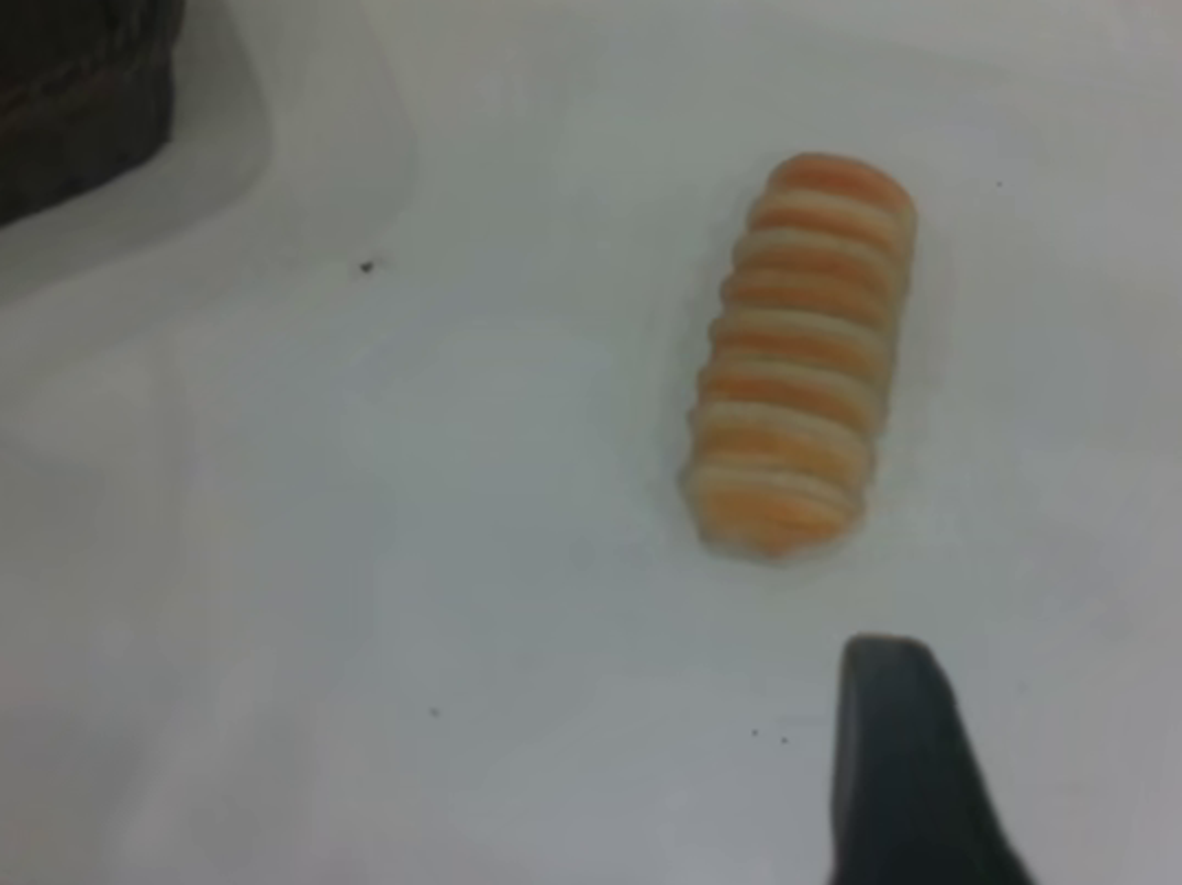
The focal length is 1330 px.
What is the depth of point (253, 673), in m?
0.47
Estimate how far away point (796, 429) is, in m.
0.43
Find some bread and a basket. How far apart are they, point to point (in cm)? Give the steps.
Bread: pixel (798, 356), depth ≈ 44.5 cm
Basket: pixel (18, 38), depth ≈ 55.7 cm
Offset across the image ≈ 33.4 cm
Depth offset = 55.7 - 44.5 = 11.2 cm
Total distance = √(offset across the image² + depth offset²) = √(33.4² + 11.2²) = 35.2 cm
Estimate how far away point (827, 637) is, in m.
0.45
